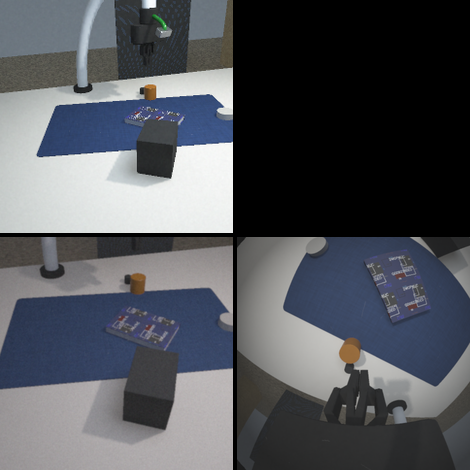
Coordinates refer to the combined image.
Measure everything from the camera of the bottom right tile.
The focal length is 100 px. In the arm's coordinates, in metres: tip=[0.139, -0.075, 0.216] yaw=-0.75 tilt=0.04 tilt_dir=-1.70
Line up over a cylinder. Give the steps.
Cylinder: at (350, 350)
Going straight down, the gripper lands at: (362, 340)
Gap right in the image: about -0.027 m
Gap up in the image: about -0.008 m
Image right, in the arm's axes = (cos(yaw), sin(yaw)) = (cos(-0.75), sin(-0.75)) = (0.732, -0.682)
Image up, in the arm's axes = (-sin(yaw), cos(yaw)) = (0.682, 0.732)
Move = gap right * image right + gap up * image up = -0.027 * (0.732, -0.682) + (-0.008) * (0.682, 0.732) = (-0.025, 0.013) m
New position = tip + move = (0.139, -0.075) + (-0.025, 0.013) = (0.114, -0.062) m
Length of the move = sqrt((-0.025)^2 + 0.013^2) = 0.028 m
Already lined up (within 0.02 m)? 0.028 >= 0.02, so no
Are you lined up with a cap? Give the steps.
Cap: at (348, 368)
Going straight down, the gripper lands at: (362, 340)
Gap right in the image: about -0.039 m
Gap up in the image: about -0.075 m
Image right, in the arm's axes = (cos(yaw), sin(yaw)) = (cos(-0.75), sin(-0.75)) = (0.732, -0.682)
Image up, in the arm's axes = (-sin(yaw), cos(yaw)) = (0.682, 0.732)
Move = gap right * image right + gap up * image up = -0.039 * (0.732, -0.682) + (-0.075) * (0.682, 0.732) = (-0.080, -0.028) m
New position = tip + move = (0.139, -0.075) + (-0.080, -0.028) = (0.059, -0.103) m
Length of the move = sqrt((-0.080)^2 + (-0.028)^2) = 0.085 m
Lined up (within 0.02 m)? 0.085 >= 0.02, so no
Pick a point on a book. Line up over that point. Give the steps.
Book: at (398, 284)
Going straight down, the gripper lands at: (362, 340)
Gap right in the image: about 0.082 m
Gap up in the image: about 0.151 m
Image right, in the arm's axes = (cos(yaw), sin(yaw)) = (cos(-0.75), sin(-0.75)) = (0.732, -0.682)
Image up, in the arm's axes = (-sin(yaw), cos(yaw)) = (0.682, 0.732)
Move = gap right * image right + gap up * image up = 0.082 * (0.732, -0.682) + 0.151 * (0.682, 0.732) = (0.163, 0.055) m
New position = tip + move = (0.139, -0.075) + (0.163, 0.055) = (0.302, -0.020) m
Length of the move = sqrt(0.163^2 + 0.055^2) = 0.172 m
Already lined up (within 0.02 m)? 0.172 >= 0.02, so no
